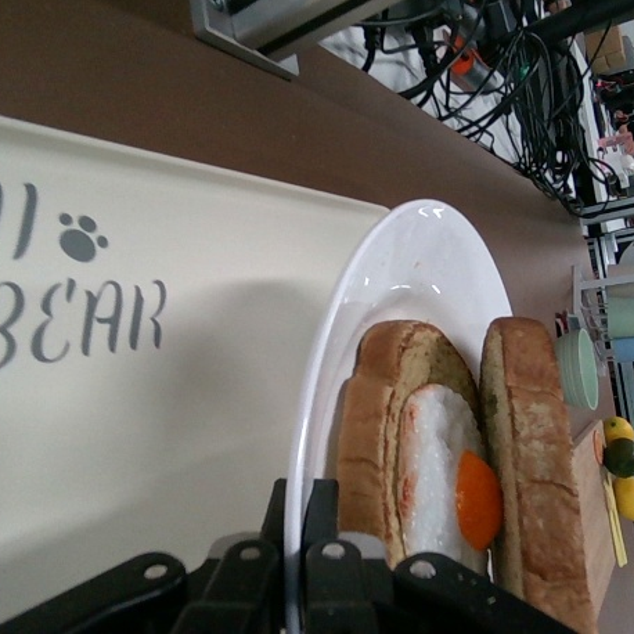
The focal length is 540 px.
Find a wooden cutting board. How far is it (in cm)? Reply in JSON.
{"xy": [587, 471], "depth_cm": 84.9}
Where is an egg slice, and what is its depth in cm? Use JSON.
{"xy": [439, 429], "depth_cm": 20.1}
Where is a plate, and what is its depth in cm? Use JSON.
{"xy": [421, 266], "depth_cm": 23.3}
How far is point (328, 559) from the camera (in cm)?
11.4
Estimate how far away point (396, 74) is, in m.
0.500
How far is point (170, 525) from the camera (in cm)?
22.3
